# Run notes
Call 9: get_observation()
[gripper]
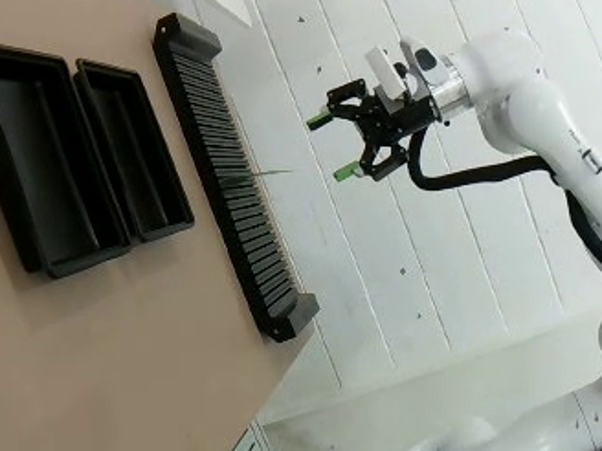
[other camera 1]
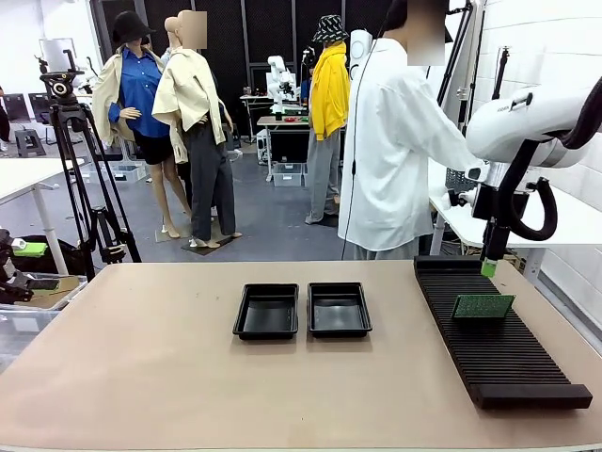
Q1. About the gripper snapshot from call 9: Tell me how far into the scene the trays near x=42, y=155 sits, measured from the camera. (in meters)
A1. About 0.53 m

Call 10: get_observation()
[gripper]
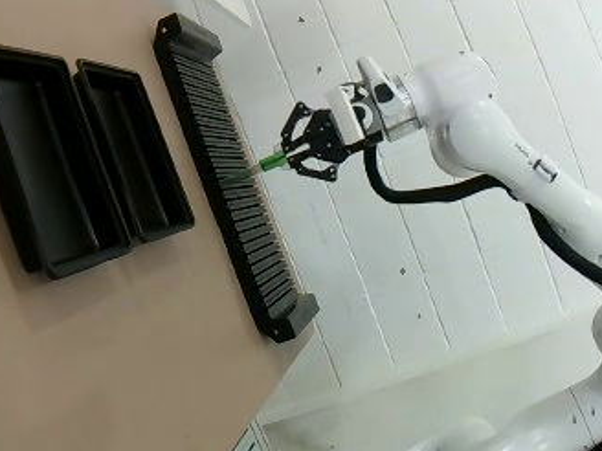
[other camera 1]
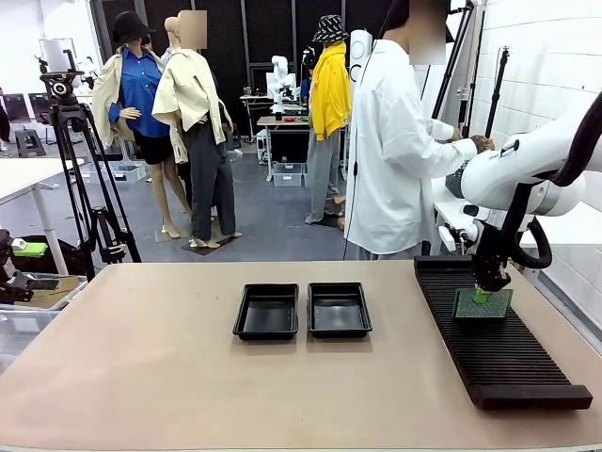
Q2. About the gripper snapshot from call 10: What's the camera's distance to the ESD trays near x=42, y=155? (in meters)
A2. About 0.53 m

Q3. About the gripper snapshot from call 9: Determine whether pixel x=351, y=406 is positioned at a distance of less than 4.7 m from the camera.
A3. Yes

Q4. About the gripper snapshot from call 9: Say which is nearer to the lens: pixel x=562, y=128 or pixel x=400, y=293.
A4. Pixel x=562, y=128

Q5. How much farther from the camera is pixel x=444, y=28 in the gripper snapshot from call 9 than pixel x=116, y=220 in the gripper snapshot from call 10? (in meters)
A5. 1.42 m

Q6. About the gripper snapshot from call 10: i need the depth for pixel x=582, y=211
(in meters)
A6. About 0.83 m

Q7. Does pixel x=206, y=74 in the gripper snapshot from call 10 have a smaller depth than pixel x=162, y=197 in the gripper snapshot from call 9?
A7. No

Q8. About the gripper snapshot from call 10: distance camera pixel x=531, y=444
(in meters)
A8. About 0.86 m

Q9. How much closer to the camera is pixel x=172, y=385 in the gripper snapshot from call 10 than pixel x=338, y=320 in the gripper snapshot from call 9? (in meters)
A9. 1.53 m

